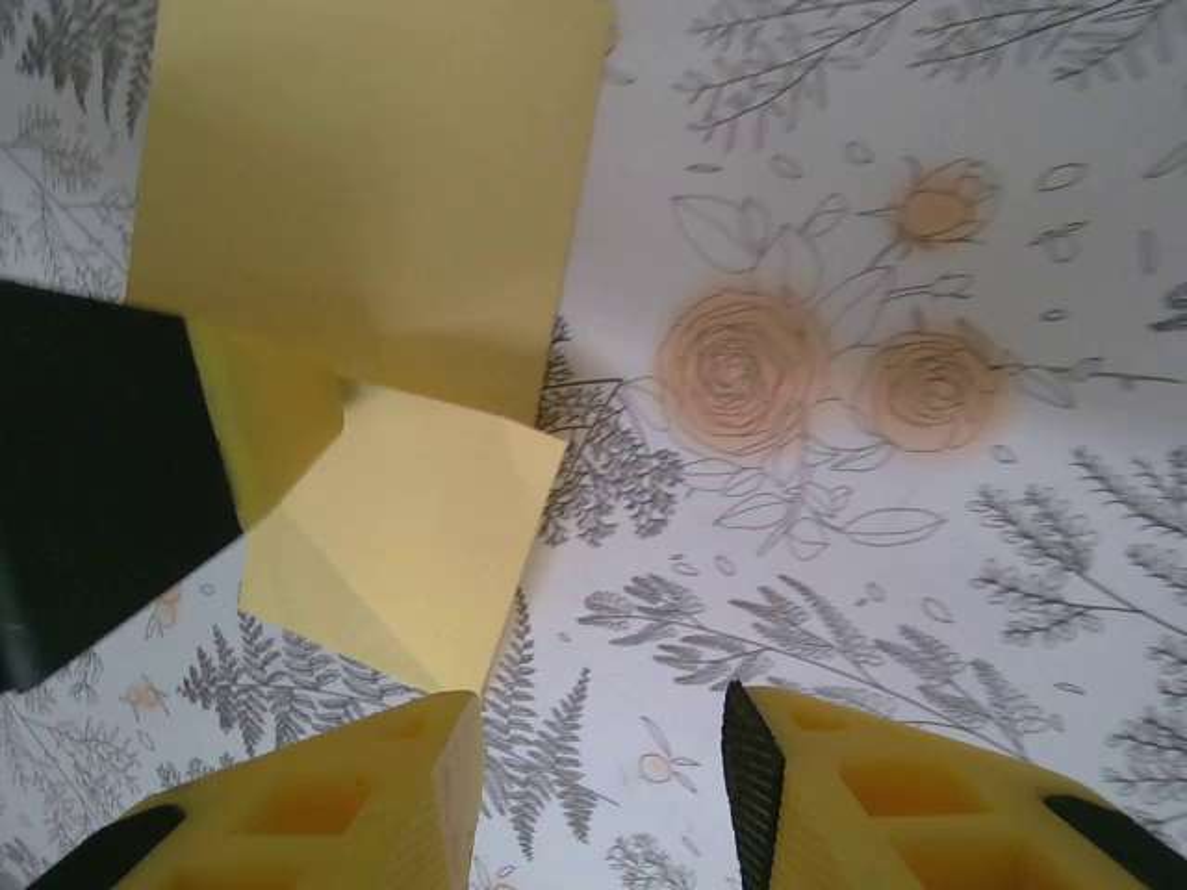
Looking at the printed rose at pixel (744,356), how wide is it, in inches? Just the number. 1.5
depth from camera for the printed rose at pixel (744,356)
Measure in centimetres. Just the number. 17.1
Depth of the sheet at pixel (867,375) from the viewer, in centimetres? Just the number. 16.1
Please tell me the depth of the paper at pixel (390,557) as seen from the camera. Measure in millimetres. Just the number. 183
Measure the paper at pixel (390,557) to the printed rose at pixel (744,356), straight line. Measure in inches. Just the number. 4.0
